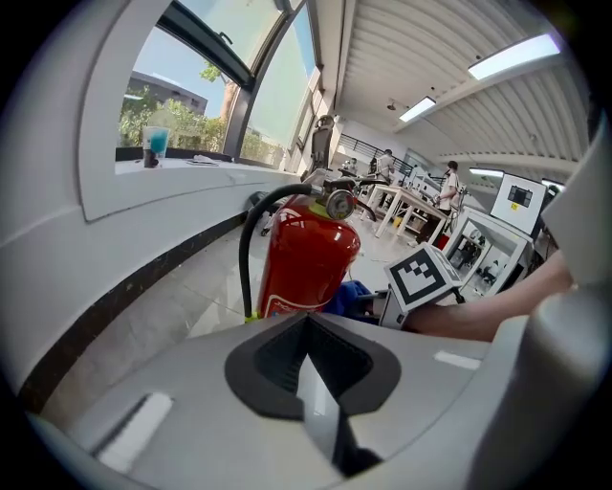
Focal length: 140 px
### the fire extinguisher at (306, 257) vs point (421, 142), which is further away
point (421, 142)

